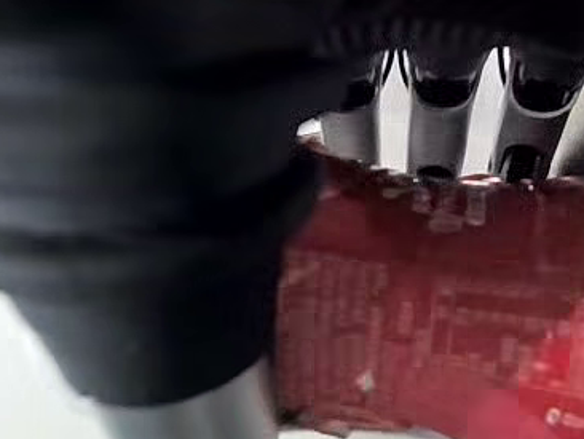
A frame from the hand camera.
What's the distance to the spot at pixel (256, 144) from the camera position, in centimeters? That's 5.7 centimeters.
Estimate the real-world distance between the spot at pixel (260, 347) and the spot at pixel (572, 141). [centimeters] Best guess: 13.5 centimeters.
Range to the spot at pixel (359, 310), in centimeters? Around 8.8 centimeters.
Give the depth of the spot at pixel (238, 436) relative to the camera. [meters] Roughly 0.074 meters from the viewpoint.
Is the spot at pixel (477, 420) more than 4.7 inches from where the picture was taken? no
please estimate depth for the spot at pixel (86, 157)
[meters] Roughly 0.051 meters from the viewpoint.
